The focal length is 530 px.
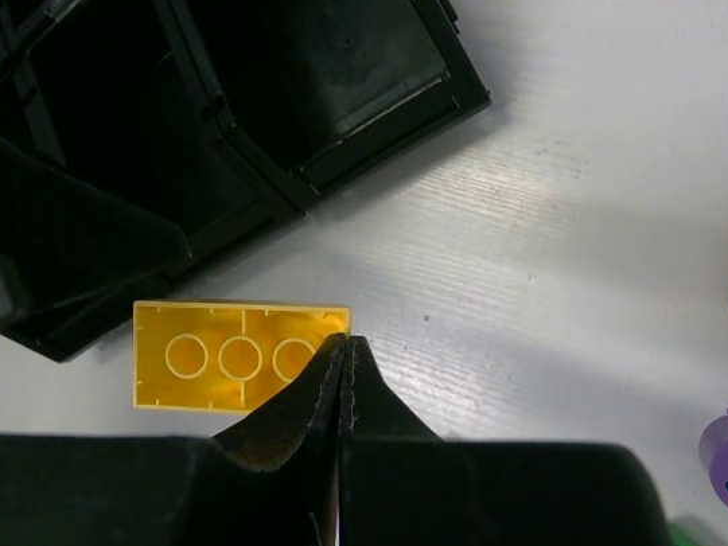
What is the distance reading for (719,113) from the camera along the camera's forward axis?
0.246 meters

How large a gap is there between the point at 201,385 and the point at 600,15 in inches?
10.24

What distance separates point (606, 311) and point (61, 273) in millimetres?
248

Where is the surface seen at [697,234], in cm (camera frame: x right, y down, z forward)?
(16.0, -1.8, 25.0)

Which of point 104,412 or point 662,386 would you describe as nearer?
point 662,386

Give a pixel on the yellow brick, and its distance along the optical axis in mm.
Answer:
(241, 354), 153 mm

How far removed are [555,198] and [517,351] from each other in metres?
0.084

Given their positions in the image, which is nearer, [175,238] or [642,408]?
[175,238]

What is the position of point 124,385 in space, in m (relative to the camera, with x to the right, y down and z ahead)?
(-0.189, 0.089, 0.413)

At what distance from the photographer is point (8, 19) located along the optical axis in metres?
0.332

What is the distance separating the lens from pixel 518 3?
0.284 metres

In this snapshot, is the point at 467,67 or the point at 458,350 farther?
the point at 458,350

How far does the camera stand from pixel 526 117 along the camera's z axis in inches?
11.14

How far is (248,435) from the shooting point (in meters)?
0.079

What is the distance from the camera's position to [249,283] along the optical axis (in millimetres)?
360

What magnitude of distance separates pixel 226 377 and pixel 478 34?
238 millimetres

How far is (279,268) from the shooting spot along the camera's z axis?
1.149 feet

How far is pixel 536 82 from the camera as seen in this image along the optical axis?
0.281m
